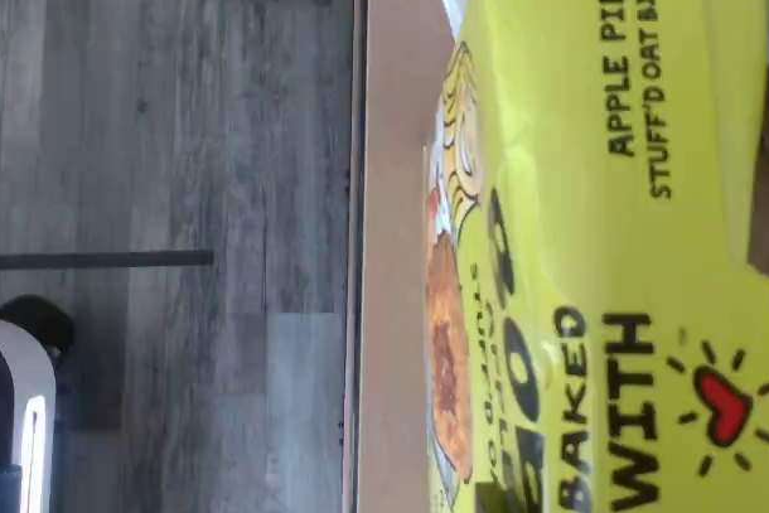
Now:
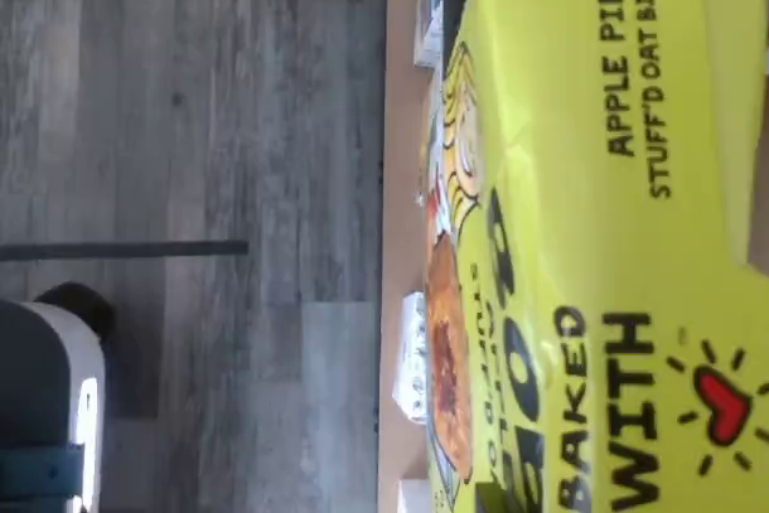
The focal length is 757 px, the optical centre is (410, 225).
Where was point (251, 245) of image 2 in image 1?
[216, 255]
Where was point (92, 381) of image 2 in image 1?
[39, 399]
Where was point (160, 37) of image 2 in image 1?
[125, 43]
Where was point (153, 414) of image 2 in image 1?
[115, 426]
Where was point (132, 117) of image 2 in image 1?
[96, 125]
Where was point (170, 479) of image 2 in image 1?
[132, 493]
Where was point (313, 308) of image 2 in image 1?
[279, 319]
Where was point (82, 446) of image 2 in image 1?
[21, 469]
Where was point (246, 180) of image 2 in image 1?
[212, 189]
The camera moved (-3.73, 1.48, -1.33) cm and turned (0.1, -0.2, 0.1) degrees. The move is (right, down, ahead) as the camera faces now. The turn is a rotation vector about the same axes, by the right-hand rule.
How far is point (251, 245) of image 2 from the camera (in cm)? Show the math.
Match in image 1: (216, 255)
Lens distortion: small
With the camera's turn undone = (216, 255) rotated by (-0.1, 0.2, -0.1) degrees = (219, 257)
Disparity in x = 219 − 251 = -32 px
Pixels from centre = 219 − 410 = -191 px
Depth = (focal length × move right − pixels from centre × move ahead) ÷ disparity = (757 × (-3.73) − (-191) × (-1.33)) ÷ (-32) = (-2823.61 − 254.03) ÷ (-32) = -3077.64 ÷ (-32) = 96.2 cm
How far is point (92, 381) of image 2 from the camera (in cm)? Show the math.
Match in image 1: (39, 399)
Lens distortion: small
With the camera's turn undone = (39, 399) rotated by (-0.1, 0.2, -0.1) degrees = (42, 401)
Disparity in x = 42 − 92 = -50 px
Pixels from centre = 42 − 410 = -368 px
Depth = (focal length × move right − pixels from centre × move ahead) ÷ disparity = (757 × (-3.73) − (-368) × (-1.33)) ÷ (-50) = (-2823.61 − 489.44) ÷ (-50) = -3313.05 ÷ (-50) = 66.3 cm
